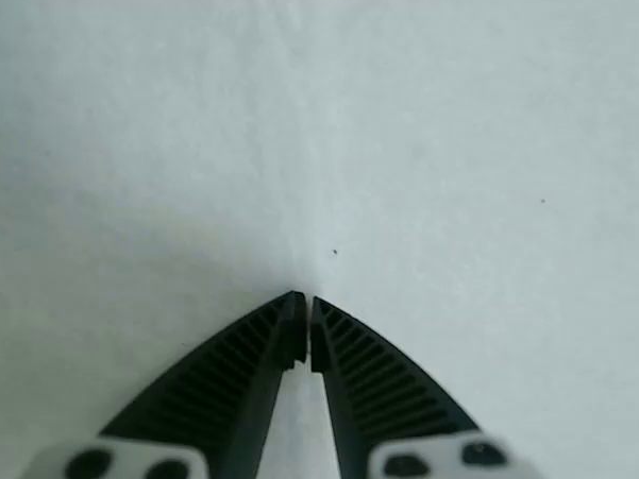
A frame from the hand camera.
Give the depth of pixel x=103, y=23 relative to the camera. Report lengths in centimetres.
10.8 cm.

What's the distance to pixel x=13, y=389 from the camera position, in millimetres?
115 mm.

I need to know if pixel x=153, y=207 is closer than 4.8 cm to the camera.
No.

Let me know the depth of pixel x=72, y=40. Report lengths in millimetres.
108 mm.

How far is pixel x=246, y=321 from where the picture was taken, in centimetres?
11.2 cm.

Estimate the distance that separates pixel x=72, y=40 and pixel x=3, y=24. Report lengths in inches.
0.6 in.

